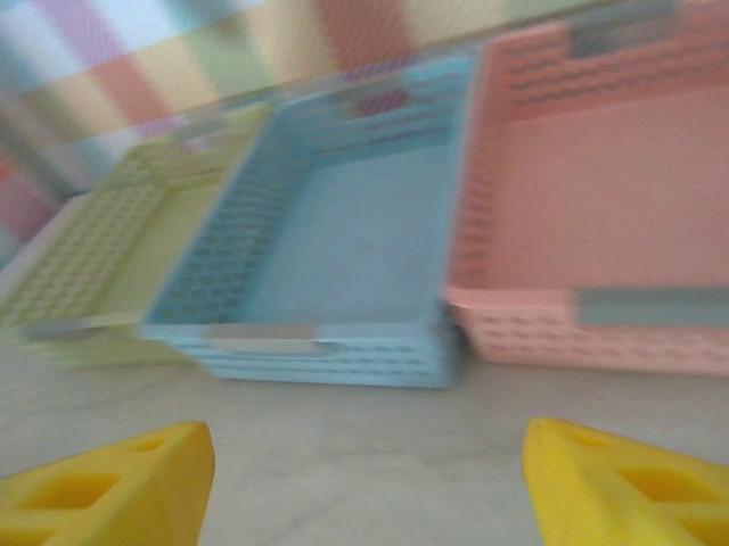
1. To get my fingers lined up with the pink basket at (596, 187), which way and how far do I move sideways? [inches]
right 7
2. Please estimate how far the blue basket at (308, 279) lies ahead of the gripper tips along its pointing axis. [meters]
0.29
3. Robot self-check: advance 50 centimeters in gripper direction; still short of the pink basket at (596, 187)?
no
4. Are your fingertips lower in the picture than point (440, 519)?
no
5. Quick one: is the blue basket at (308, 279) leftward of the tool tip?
yes
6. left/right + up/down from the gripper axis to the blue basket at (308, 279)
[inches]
left 2 / down 4
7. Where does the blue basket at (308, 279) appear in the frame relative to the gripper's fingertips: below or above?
above
